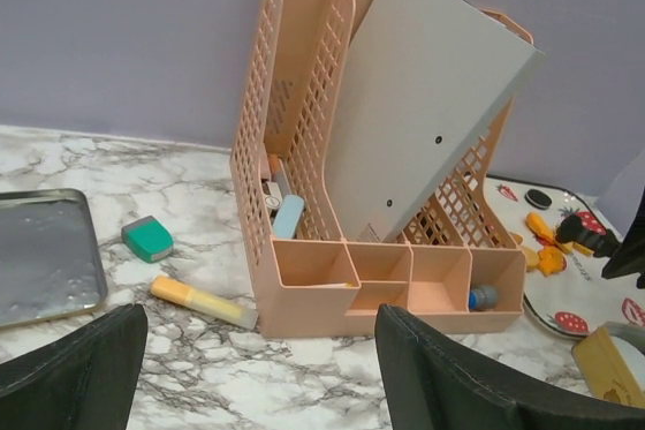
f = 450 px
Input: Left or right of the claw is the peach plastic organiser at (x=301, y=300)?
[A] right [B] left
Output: A
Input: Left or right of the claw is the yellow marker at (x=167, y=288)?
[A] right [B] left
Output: B
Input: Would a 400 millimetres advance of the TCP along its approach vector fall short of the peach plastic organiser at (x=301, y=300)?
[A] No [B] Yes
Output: A
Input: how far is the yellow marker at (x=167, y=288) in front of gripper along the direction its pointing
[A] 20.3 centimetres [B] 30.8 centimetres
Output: A
